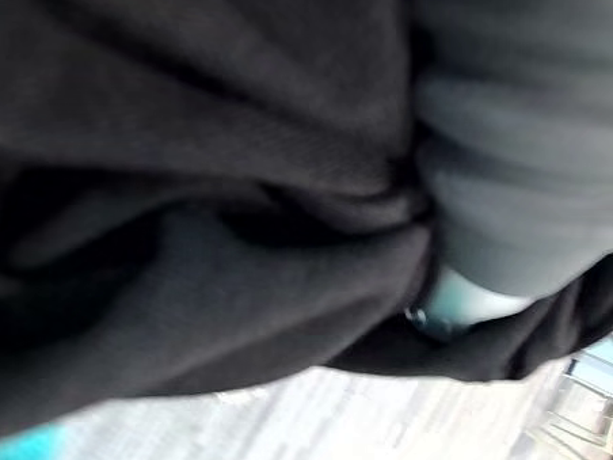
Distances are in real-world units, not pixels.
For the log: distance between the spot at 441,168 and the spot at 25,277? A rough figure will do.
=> 7 cm.
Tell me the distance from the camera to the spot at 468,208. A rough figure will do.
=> 8 cm.
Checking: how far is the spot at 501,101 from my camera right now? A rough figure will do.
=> 6 cm.
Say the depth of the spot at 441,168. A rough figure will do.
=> 7 cm.
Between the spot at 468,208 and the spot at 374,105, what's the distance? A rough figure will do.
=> 3 cm.
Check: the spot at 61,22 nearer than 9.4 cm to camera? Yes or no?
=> Yes.
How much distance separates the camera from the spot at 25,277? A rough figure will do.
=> 7 cm.
